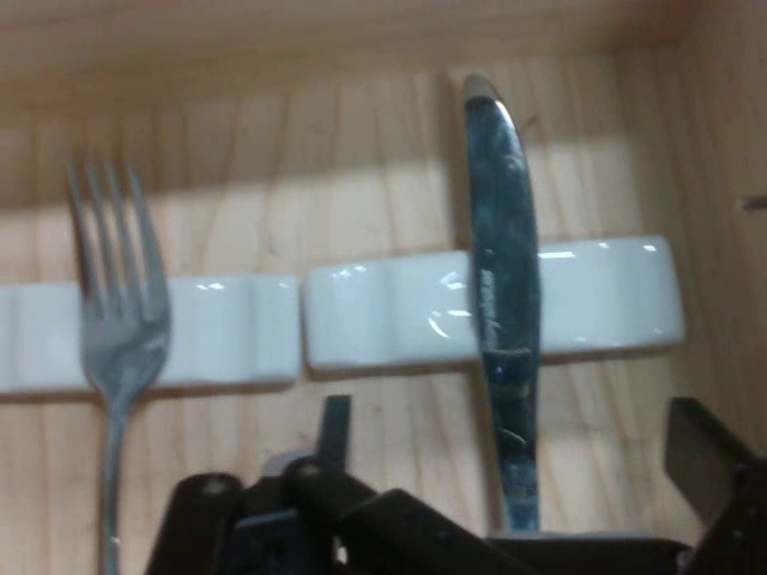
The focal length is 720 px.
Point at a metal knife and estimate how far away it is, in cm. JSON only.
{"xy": [502, 301], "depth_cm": 20.7}
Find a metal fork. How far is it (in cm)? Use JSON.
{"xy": [121, 325], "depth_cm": 21.3}
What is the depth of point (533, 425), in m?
0.209
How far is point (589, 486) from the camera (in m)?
0.210
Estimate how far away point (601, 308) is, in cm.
20.9
